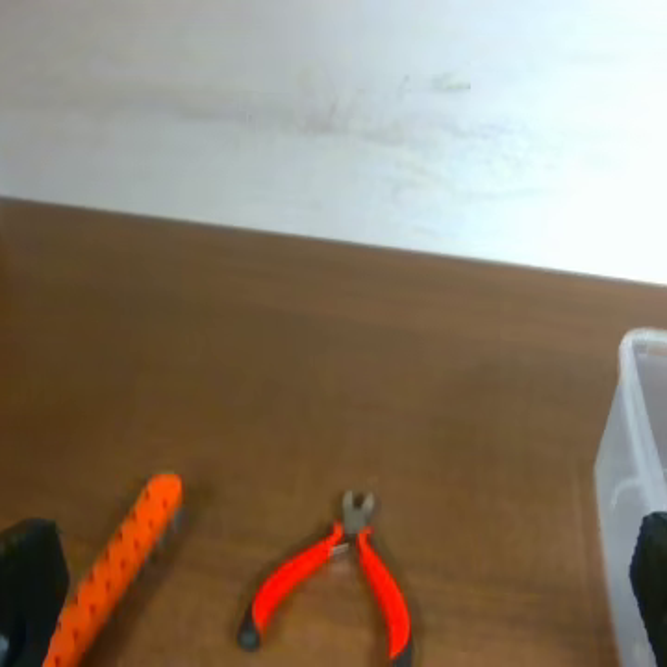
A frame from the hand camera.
how far forward must the claw go to be level with the red-black pliers
185 mm

